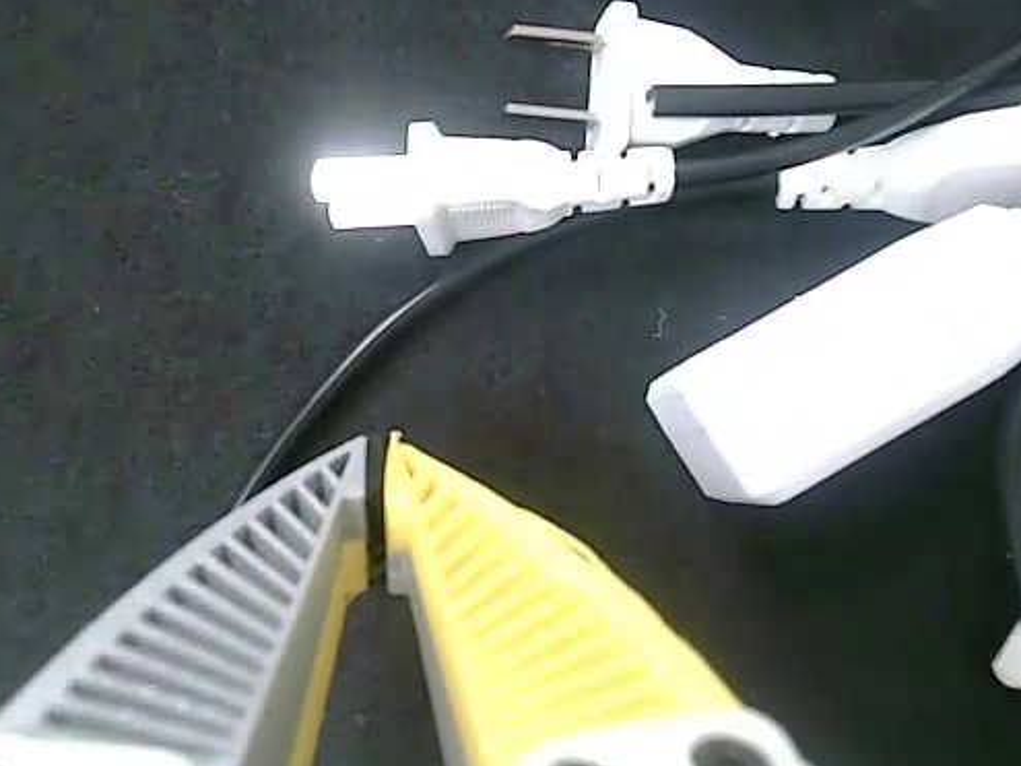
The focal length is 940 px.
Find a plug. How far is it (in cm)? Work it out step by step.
Pixel: (865, 356)
Edges: (830, 281), (912, 426)
Size in the image = √((912 − 830)² + (426 − 281)²) = 167 px
Real size ≈ 2.0 cm
Depth = focal length × real size ÷ size in the image = 940 × 2.0 ÷ 167 = 11.3 cm
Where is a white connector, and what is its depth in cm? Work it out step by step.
Pixel: (452, 188)
Edges: (311, 175), (611, 209)
Size in the image = √((611 − 311)² + (209 − 175)²) = 302 px
Real size ≈ 4.5 cm
Depth = focal length × real size ÷ size in the image = 940 × 4.5 ÷ 302 = 14.0 cm
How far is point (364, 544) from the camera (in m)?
0.120
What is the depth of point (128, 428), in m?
0.148
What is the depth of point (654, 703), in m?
0.080
